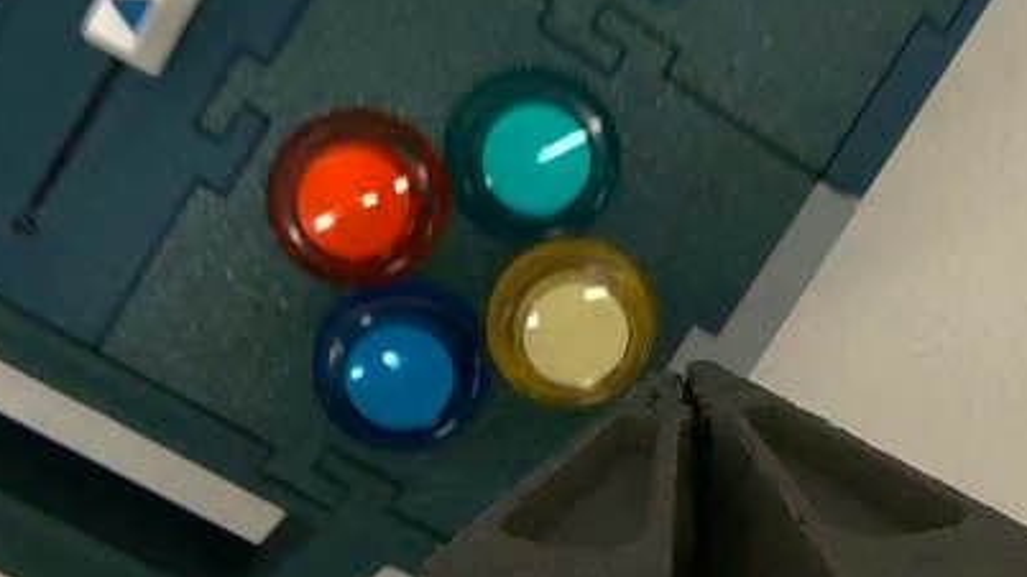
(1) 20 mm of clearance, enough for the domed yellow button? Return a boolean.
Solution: false
